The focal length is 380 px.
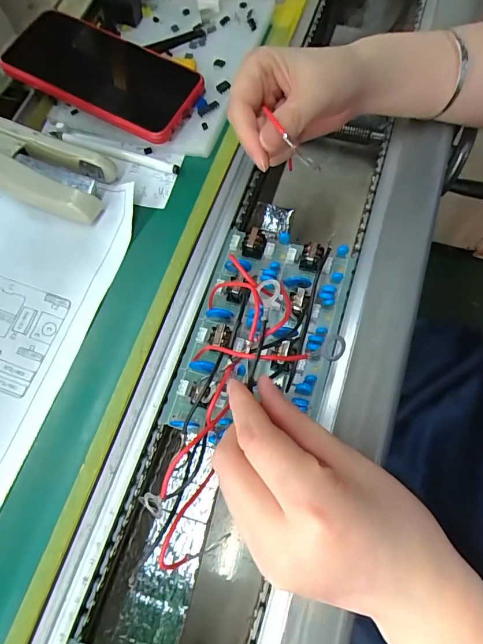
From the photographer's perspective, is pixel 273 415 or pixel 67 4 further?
pixel 67 4

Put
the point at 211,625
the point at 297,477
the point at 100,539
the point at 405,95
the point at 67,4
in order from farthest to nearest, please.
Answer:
the point at 67,4 > the point at 211,625 > the point at 405,95 > the point at 100,539 > the point at 297,477

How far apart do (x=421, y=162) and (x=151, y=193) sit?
0.22 m

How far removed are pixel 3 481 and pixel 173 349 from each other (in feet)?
0.45

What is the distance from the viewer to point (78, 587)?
0.733 ft

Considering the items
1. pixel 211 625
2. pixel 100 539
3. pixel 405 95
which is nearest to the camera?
pixel 100 539

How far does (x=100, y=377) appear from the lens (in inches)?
10.15

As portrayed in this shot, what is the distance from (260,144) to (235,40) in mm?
205

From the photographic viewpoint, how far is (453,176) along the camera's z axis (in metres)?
0.39

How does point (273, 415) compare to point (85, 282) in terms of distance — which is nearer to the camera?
point (273, 415)

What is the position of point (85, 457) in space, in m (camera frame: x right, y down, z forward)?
(-0.101, 0.087, 0.242)

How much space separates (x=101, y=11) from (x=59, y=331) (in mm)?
308

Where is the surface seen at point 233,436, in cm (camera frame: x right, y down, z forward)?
(-0.4, 5.1, 16.6)

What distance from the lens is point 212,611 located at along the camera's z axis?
0.30 metres

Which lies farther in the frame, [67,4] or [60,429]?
[67,4]

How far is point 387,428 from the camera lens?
0.24 meters

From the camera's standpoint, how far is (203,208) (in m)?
0.29

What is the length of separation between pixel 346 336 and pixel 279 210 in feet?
0.67

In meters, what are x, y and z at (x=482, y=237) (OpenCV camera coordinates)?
(0.623, -0.217, 0.970)

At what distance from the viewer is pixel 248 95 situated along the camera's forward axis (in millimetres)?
220

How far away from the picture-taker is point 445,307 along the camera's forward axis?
109.8 cm

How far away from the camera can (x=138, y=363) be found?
0.841 ft

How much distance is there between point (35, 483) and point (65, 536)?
0.04m
